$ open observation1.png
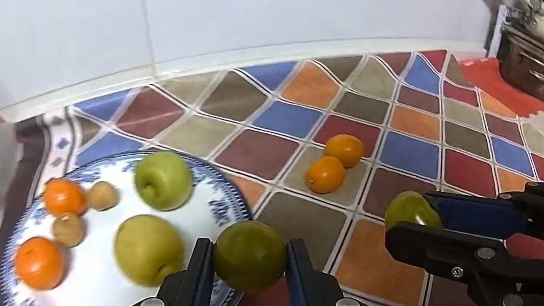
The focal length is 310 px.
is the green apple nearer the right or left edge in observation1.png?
left
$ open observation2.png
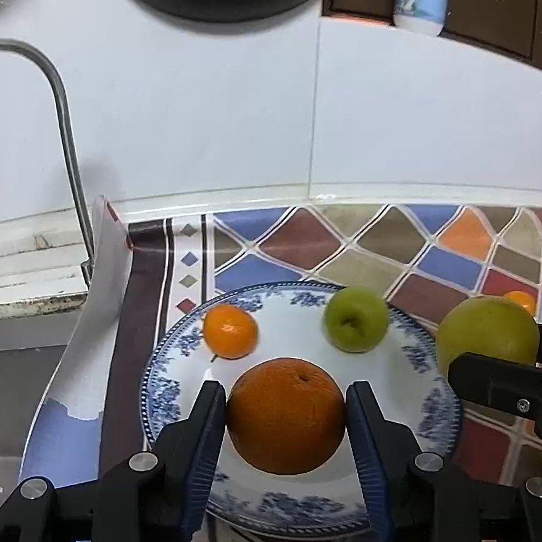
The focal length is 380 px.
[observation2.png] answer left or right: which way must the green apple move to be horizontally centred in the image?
left
